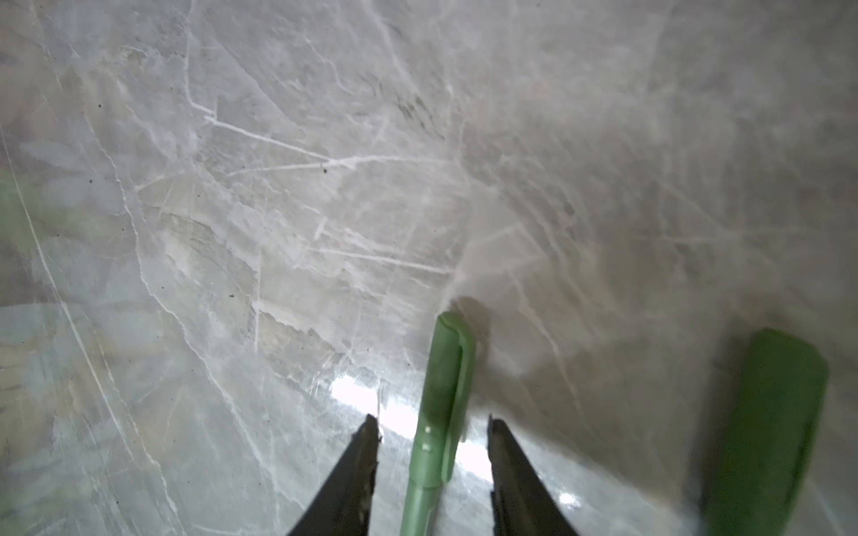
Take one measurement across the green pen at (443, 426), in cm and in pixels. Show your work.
Physical span ≈ 1.7 cm
Endpoints: (417, 422), (463, 430)
Apparent span = √((463 - 417)² + (430 - 422)²) = 47 px
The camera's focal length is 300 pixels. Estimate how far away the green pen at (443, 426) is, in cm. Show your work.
Depth = focal length × physical span / apparent span = 300 × 1.7 / 47 = 10.9 cm
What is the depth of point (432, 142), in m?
0.12
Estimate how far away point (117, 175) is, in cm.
18.9
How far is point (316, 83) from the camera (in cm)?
13.3
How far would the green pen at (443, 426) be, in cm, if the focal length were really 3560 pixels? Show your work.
Depth = focal length × physical span / apparent span = 3560 × 1.7 / 47 = 128.8 cm
